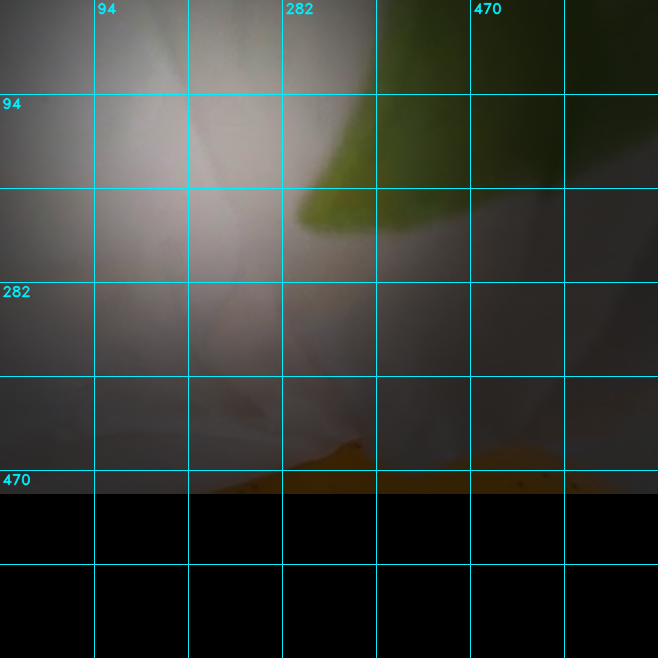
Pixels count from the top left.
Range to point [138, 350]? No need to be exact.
0.08 m.
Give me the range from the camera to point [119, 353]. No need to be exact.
0.08 m.
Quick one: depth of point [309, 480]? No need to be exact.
0.08 m.
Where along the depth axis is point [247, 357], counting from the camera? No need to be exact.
0.08 m.
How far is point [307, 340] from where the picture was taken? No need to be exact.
0.09 m.
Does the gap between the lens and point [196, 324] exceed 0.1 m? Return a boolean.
False
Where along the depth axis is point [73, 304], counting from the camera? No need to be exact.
0.08 m.
